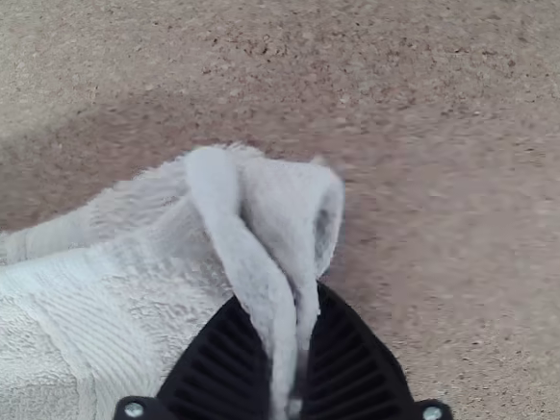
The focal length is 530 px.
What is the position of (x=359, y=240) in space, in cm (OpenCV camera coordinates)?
(1.8, 0.7, 12.2)

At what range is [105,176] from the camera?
0.13 m

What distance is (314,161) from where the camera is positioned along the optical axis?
0.393ft

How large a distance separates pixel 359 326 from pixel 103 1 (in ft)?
0.33

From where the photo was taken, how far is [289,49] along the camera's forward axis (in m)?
0.12

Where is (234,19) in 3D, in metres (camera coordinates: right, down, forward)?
(-0.011, -0.045, 0.117)

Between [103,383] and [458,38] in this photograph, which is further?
[103,383]

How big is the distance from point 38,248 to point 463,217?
0.358 feet

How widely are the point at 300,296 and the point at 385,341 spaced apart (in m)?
0.03

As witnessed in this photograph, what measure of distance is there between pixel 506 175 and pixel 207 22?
3.11 inches

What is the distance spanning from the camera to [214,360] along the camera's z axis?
106 mm

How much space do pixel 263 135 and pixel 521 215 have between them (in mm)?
64

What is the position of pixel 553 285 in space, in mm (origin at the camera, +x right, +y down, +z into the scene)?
(69, 19, 117)

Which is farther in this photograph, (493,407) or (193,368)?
(493,407)

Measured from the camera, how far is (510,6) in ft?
0.35

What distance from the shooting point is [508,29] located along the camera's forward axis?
0.11 m

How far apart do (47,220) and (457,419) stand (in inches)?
4.88

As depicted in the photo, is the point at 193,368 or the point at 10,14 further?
the point at 10,14

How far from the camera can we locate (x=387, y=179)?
118mm

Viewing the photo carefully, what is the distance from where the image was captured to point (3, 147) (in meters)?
0.13

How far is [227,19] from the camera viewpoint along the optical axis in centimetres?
11.7
